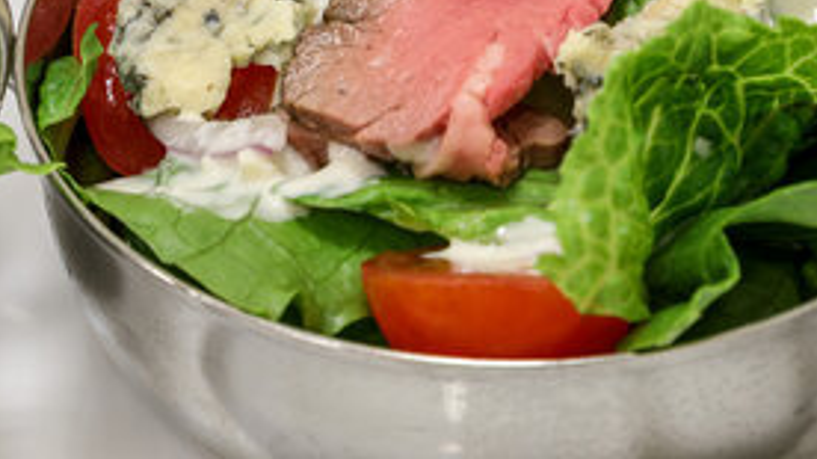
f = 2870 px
Question: Length of the red tomato slice at (478, 312)? No need to be exact.
Answer: Approx. 3 cm

Question: What depth would a depth sensor at the camera report for the sliced steak at (463, 4)? No need to be exact.
Answer: Approx. 34 cm

Question: In the actual world, the red tomato slice at (478, 312) is how far from the green salad at (534, 39)? No need to be exact.
Answer: Approx. 4 cm

